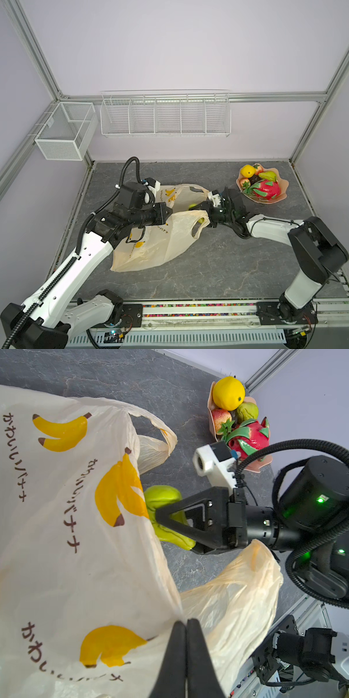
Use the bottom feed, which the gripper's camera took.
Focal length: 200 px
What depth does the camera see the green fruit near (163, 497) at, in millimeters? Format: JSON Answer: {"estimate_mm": 241}
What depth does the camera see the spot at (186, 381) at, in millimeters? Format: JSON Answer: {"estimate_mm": 532}
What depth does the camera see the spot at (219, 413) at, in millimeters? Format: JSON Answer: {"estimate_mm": 456}
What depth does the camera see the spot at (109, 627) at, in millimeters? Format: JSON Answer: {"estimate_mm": 113}
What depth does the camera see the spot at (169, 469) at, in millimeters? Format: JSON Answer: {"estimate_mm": 434}
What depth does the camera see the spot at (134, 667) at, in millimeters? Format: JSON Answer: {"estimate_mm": 105}
